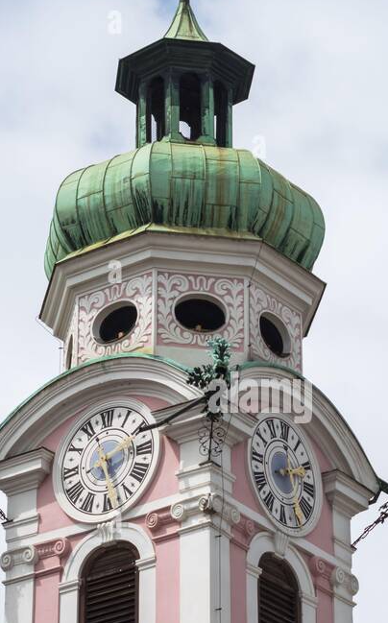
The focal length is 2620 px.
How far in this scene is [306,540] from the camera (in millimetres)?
42646

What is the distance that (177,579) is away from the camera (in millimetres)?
40394

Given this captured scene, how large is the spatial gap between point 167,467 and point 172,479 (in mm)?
274

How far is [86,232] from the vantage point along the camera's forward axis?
152 feet

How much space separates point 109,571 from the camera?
4149 centimetres

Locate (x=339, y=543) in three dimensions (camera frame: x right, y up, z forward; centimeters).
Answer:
(242, -387, 4347)

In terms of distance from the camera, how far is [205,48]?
49601 mm

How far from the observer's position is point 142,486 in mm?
41791

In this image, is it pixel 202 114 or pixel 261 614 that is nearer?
pixel 261 614

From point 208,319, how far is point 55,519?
458cm

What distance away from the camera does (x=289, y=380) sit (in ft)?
142

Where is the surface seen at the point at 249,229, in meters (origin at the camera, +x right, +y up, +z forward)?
(0.96, 1.42, 45.81)

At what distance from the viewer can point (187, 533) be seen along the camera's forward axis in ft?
134

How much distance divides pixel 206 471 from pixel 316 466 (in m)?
3.03

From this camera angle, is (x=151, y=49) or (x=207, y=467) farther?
(x=151, y=49)

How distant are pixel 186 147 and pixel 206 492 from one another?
27.0 ft

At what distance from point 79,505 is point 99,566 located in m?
1.28

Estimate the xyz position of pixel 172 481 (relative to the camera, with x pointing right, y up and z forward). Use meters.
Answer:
(-0.34, -2.70, 41.60)

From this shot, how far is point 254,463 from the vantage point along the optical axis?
42.2m

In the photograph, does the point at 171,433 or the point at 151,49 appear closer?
the point at 171,433

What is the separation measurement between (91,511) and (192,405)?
2471 millimetres
